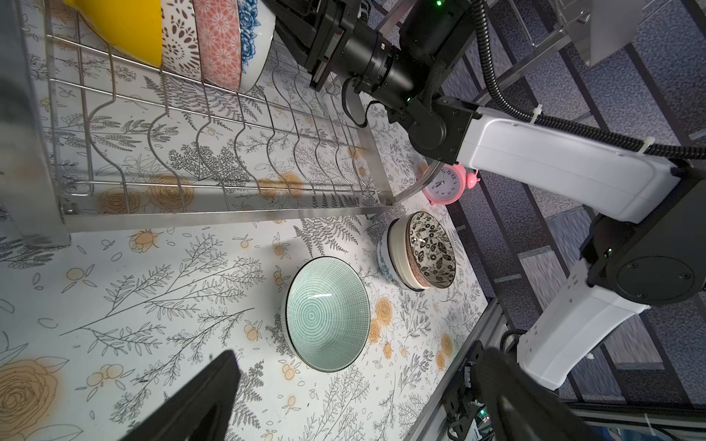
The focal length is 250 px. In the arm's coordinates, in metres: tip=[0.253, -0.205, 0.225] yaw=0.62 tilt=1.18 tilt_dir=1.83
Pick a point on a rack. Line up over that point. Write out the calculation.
Rack: at (295, 162)
Where the gripper would land: (208, 377)
Error right in the image ≈ 0.041 m
Error up in the image ≈ 0.269 m
Image right, in the arm's axes = (cos(yaw), sin(yaw)) = (cos(0.62), sin(0.62)) = (0.814, 0.581)
Image up, in the arm's axes = (-sin(yaw), cos(yaw)) = (-0.581, 0.814)
Move = error right × image right + error up × image up = 0.041 × (0.814, 0.581) + 0.269 × (-0.581, 0.814) = (-0.123, 0.243) m
Target = tip + move = (0.253, -0.205) + (-0.123, 0.243) = (0.130, 0.038) m
Length of the move = √((-0.123)² + 0.243²) = 0.272 m
Already lined up (within 0.02 m)? 0.272 ≥ 0.02, so no
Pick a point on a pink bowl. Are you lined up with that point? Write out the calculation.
Pink bowl: at (224, 66)
Where the gripper would land: (208, 377)
Error right in the image ≈ -0.086 m (as if seen from straight overhead; perspective puts the point's pixel right of the landing spot)
Error up in the image ≈ 0.249 m
Image right, in the arm's axes = (cos(yaw), sin(yaw)) = (cos(0.62), sin(0.62)) = (0.814, 0.581)
Image up, in the arm's axes = (-sin(yaw), cos(yaw)) = (-0.581, 0.814)
Move = error right × image right + error up × image up = -0.086 × (0.814, 0.581) + 0.249 × (-0.581, 0.814) = (-0.215, 0.153) m
Target = tip + move = (0.253, -0.205) + (-0.215, 0.153) = (0.038, -0.052) m
Length of the move = √((-0.215)² + 0.153²) = 0.264 m
Lined up (within 0.02 m)? 0.264 ≥ 0.02, so no
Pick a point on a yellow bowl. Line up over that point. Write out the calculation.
Yellow bowl: at (126, 22)
Where the gripper would land: (208, 377)
Error right in the image ≈ -0.154 m
Error up in the image ≈ 0.224 m
Image right, in the arm's axes = (cos(yaw), sin(yaw)) = (cos(0.62), sin(0.62)) = (0.814, 0.581)
Image up, in the arm's axes = (-sin(yaw), cos(yaw)) = (-0.581, 0.814)
Move = error right × image right + error up × image up = -0.154 × (0.814, 0.581) + 0.224 × (-0.581, 0.814) = (-0.255, 0.093) m
Target = tip + move = (0.253, -0.205) + (-0.255, 0.093) = (-0.002, -0.112) m
Length of the move = √((-0.255)² + 0.093²) = 0.271 m
Already lined up (within 0.02 m)? 0.271 ≥ 0.02, so no
